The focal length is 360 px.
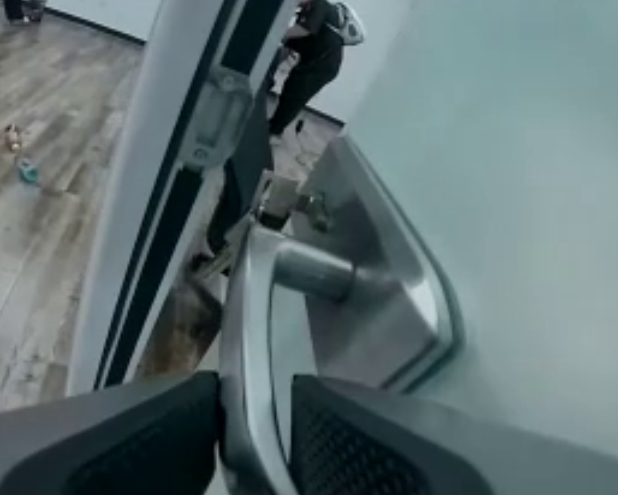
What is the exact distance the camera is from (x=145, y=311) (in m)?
0.330

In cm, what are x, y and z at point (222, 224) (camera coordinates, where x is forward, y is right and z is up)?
(112.1, -27.2, 7.0)

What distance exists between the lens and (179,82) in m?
0.193

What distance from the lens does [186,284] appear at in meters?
1.430

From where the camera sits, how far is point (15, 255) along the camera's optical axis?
1.080 metres

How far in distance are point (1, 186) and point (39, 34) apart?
2489 millimetres

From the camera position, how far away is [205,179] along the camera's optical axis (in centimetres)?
25.4

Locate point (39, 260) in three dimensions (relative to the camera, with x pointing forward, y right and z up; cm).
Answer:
(112.6, -98.1, -7.5)

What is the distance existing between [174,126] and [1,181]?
1657mm

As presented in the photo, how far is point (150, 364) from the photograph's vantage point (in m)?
1.100

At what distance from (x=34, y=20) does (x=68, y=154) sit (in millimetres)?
2561

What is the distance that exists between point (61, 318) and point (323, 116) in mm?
3894

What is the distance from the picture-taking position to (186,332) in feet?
4.162

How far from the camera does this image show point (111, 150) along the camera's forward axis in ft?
6.019

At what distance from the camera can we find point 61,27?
289.2 centimetres

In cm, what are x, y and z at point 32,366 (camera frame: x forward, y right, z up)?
(88.1, -79.6, -38.0)
